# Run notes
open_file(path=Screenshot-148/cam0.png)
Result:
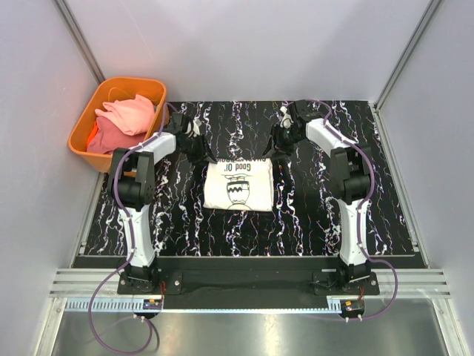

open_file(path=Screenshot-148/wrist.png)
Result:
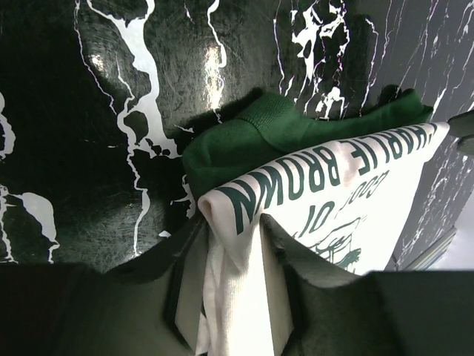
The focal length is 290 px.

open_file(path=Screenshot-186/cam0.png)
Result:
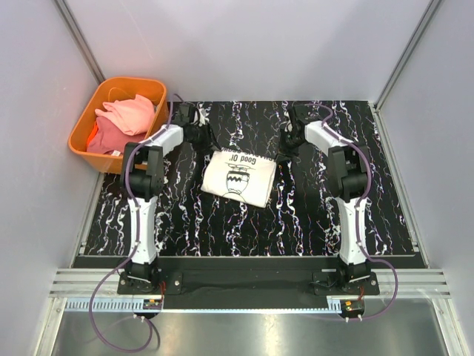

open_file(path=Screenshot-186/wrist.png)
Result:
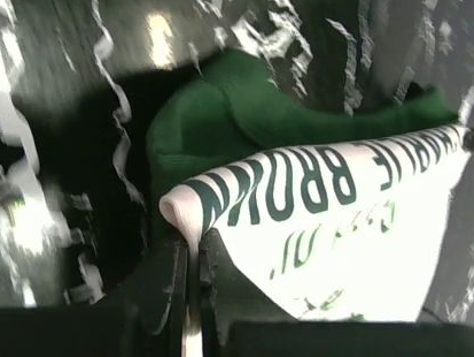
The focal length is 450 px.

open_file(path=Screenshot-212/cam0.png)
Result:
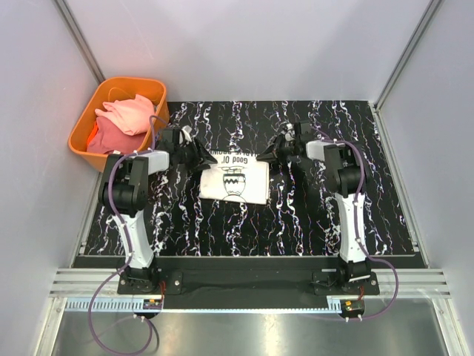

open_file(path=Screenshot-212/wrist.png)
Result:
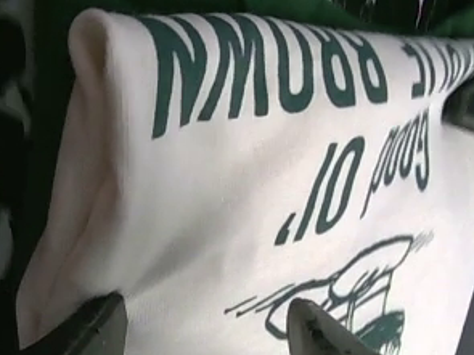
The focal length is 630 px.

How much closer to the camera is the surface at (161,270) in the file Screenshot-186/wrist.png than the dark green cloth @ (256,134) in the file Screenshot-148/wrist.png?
5.2 cm.

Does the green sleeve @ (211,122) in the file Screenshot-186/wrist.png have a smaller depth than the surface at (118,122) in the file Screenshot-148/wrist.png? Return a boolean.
False

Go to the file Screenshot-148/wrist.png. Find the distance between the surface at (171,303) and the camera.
6.6 cm.

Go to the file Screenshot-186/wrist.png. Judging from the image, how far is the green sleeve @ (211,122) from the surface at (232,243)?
4.9 cm.

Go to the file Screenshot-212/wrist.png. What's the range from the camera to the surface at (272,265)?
17.4 cm.

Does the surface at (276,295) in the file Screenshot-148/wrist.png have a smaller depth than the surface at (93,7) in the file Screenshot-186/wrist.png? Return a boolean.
True

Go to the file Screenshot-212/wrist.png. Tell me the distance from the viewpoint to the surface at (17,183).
12.9 cm.

